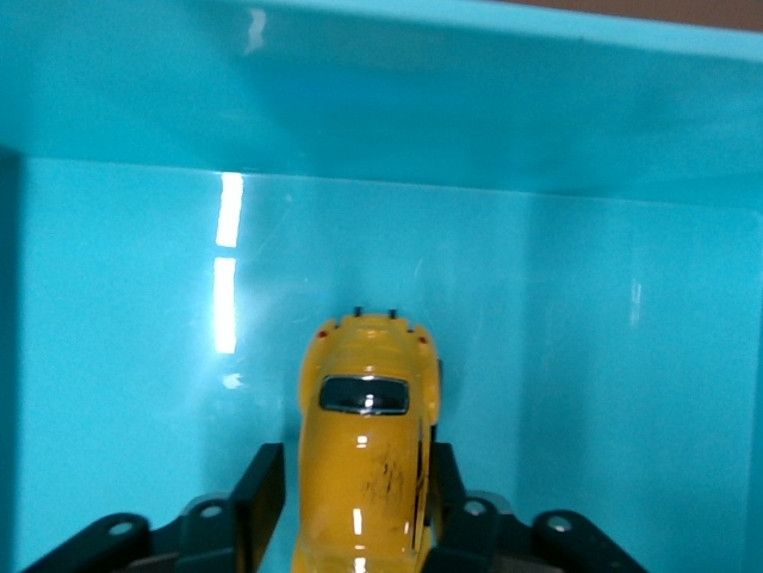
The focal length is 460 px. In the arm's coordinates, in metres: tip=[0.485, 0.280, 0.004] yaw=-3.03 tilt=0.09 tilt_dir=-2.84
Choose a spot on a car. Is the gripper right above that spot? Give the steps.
Car: at (364, 419)
Where the gripper would land: (356, 466)
Error right in the image ~ 0.002 m
Error up in the image ~ 0.028 m
Image right, in the arm's axes = (cos(yaw), sin(yaw)) = (cos(-3.03), sin(-3.03)) = (-0.994, -0.111)
Image up, in the arm's axes = (-sin(yaw), cos(yaw)) = (0.111, -0.994)
Move = error right * image right + error up * image up = 0.002 * (-0.994, -0.111) + 0.028 * (0.111, -0.994) = (0.001, -0.028) m
Target = tip + move = (0.485, 0.280) + (0.001, -0.028) = (0.486, 0.252) m
Distance to move = sqrt(0.001**2 + (-0.028)**2) = 0.028 m
Lined up (within 0.02 m)? 0.028 >= 0.02, so no
